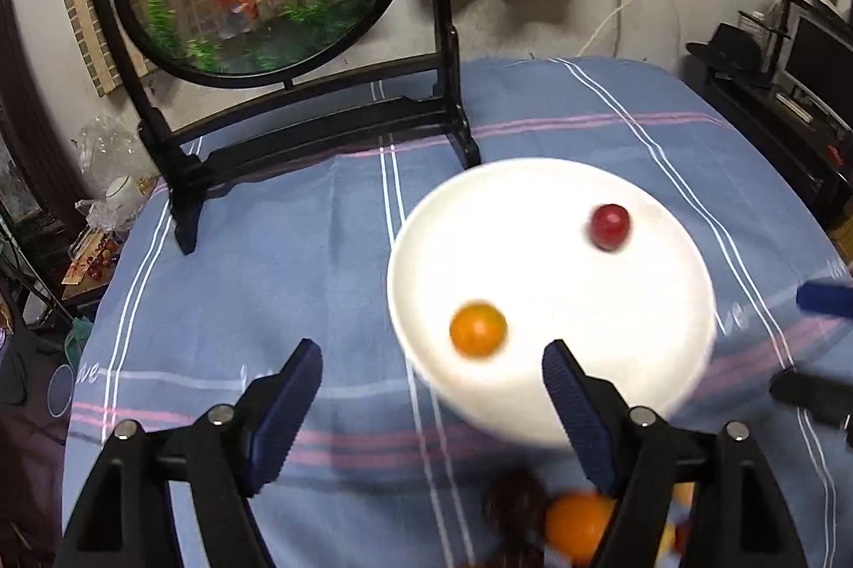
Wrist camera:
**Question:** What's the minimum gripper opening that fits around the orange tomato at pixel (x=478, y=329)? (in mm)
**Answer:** 36 millimeters

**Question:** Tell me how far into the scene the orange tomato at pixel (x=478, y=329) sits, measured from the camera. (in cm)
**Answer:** 21.6 centimeters

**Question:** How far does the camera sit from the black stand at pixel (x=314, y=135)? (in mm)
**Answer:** 377 millimeters

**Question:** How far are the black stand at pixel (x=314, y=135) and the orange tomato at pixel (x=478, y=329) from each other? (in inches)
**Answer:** 11.3 inches

